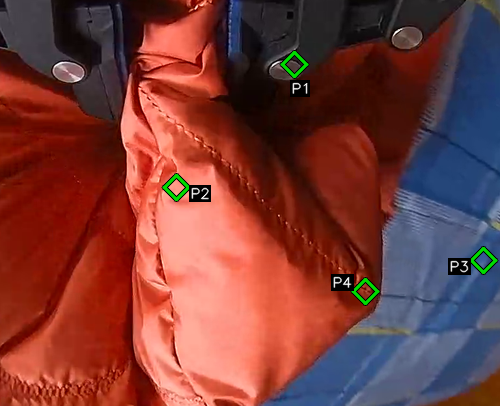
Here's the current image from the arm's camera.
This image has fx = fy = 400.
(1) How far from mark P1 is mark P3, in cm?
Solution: 41.5 cm
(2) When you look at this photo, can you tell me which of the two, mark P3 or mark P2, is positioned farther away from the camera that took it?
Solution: mark P3
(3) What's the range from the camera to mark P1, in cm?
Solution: 8.1 cm
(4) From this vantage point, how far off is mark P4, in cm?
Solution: 9.0 cm
